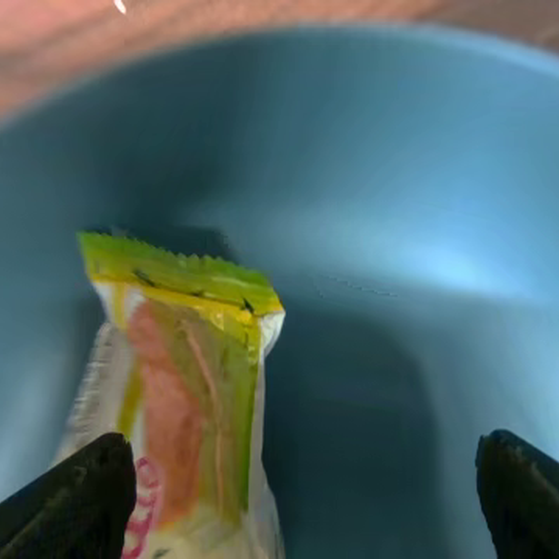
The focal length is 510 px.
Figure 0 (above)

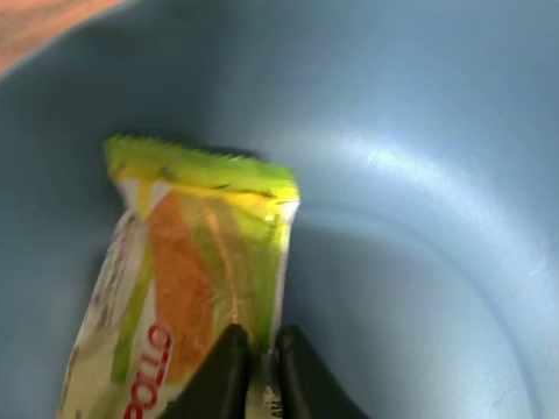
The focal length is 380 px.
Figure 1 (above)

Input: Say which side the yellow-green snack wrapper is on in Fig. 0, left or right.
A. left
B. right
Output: A
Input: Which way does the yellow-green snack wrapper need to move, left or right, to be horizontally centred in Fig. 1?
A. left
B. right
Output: B
